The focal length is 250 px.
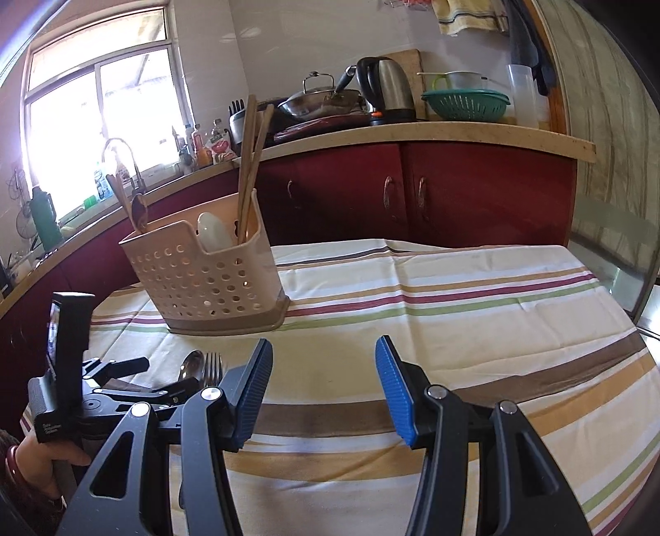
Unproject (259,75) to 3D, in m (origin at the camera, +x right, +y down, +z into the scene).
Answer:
(-0.422, -1.384, 1.227)

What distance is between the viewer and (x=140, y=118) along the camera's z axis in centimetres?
99.3

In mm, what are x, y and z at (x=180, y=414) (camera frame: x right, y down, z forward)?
(-48, 45, 67)

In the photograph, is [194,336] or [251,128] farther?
[194,336]

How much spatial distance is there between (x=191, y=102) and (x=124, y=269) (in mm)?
1175

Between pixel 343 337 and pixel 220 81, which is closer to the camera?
pixel 343 337

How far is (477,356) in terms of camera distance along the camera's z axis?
191 millimetres

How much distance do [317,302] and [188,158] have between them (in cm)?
130.9

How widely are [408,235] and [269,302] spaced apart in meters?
0.433

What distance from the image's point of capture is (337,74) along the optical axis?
3.105ft

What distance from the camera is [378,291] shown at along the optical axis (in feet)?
0.983

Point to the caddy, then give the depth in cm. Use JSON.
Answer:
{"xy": [206, 276], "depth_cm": 24.6}

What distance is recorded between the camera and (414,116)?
1.946ft

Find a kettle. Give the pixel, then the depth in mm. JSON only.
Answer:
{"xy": [387, 88], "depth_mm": 540}

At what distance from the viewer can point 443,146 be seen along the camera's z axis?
1.346 ft

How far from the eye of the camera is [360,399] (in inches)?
7.41

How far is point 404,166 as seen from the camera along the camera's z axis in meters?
0.496

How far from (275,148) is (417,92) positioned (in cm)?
59.8

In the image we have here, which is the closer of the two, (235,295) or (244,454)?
(244,454)

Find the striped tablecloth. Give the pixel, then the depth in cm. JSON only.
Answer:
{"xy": [453, 313], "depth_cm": 24.4}
